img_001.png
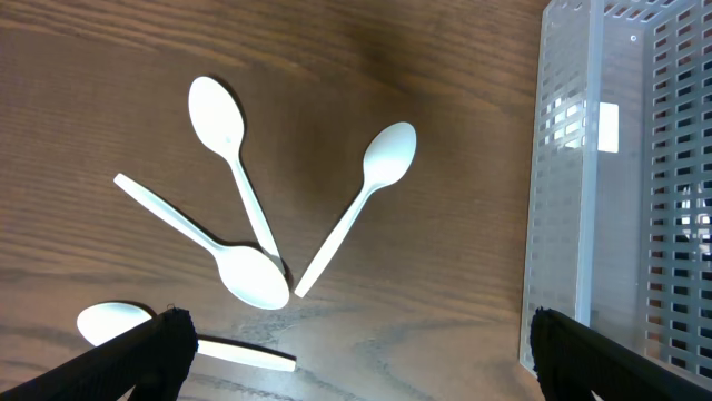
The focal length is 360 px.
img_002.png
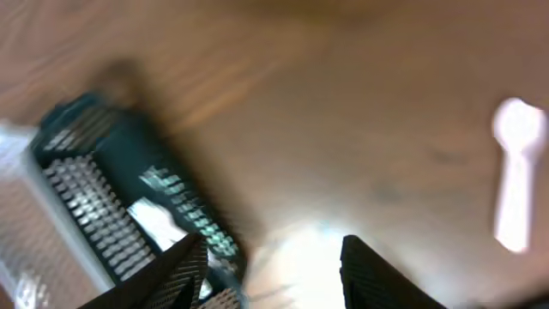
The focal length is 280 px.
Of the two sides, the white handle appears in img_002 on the right.
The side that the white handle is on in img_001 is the left.
